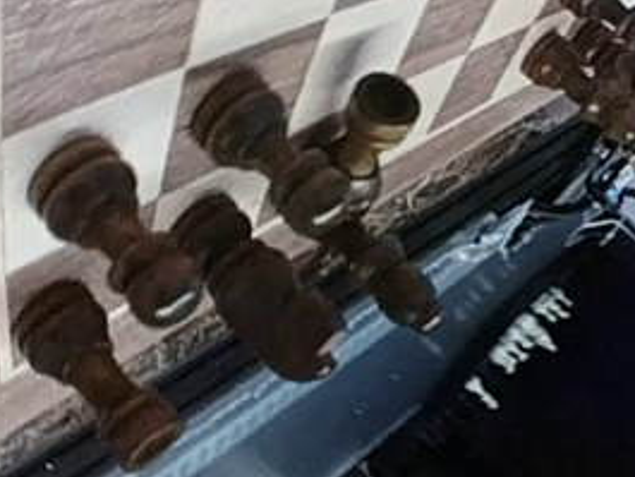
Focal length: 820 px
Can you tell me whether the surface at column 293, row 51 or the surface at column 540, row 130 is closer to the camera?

surface at column 293, row 51

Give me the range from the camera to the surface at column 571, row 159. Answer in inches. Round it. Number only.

20

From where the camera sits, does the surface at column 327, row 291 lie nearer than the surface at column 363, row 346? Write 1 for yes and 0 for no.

1

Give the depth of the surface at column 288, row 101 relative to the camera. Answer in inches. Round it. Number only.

6

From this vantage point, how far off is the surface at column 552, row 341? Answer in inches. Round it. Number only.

37

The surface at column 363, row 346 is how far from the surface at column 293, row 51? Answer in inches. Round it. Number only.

13

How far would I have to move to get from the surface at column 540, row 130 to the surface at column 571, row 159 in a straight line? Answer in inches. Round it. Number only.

5

